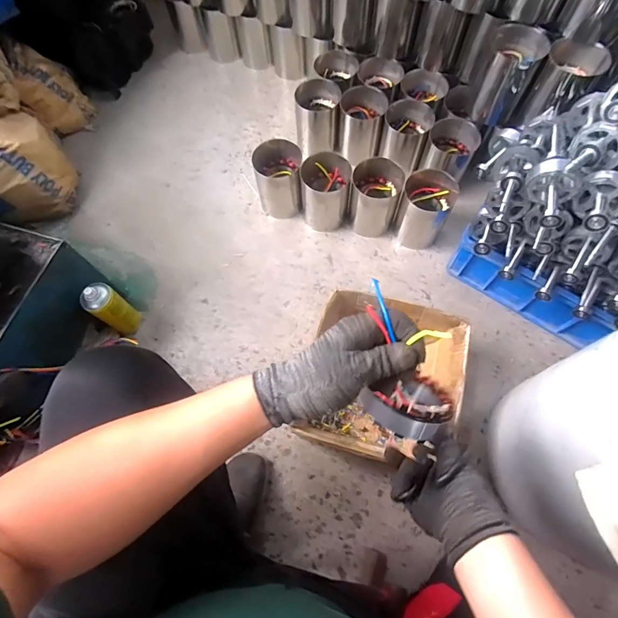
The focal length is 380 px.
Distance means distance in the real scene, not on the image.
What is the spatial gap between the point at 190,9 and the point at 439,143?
86.5 cm

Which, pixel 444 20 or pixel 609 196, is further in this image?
pixel 444 20

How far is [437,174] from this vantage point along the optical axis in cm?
86.3

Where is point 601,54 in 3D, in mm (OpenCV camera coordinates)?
(615, -536, 803)

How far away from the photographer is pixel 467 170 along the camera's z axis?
1014 mm

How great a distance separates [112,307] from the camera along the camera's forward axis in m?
0.807

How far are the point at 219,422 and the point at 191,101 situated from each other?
4.080ft

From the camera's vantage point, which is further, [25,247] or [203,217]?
[203,217]

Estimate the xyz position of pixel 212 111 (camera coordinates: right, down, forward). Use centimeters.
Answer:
(-30.8, -62.8, 121.7)

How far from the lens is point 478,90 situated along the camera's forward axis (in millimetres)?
895

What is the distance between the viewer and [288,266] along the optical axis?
3.190 feet

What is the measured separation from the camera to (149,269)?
3.181 ft

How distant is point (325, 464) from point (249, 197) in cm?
71.6

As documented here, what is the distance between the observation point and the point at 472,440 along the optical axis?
0.795 metres

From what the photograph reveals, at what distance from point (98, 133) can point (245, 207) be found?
1.693 ft

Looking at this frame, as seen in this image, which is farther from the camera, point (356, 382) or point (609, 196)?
point (609, 196)

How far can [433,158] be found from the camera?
3.151 ft

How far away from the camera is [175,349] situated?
890 mm

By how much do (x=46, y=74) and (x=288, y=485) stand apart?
1.246 meters

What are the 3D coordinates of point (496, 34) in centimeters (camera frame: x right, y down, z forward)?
(40.4, -58.9, 82.0)

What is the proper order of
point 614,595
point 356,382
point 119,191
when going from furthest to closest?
1. point 119,191
2. point 614,595
3. point 356,382

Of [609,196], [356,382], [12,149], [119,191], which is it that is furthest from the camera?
[119,191]

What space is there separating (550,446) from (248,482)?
513 mm
